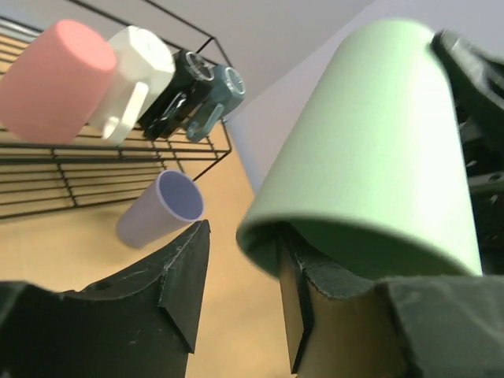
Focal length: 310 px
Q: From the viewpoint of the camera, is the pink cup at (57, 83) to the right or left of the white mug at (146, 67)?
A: Left
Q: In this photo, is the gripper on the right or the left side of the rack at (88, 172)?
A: Right
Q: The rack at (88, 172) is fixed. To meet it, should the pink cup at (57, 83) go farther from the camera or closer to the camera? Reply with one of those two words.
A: Farther
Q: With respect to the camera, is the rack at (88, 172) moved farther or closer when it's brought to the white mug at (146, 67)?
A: Closer
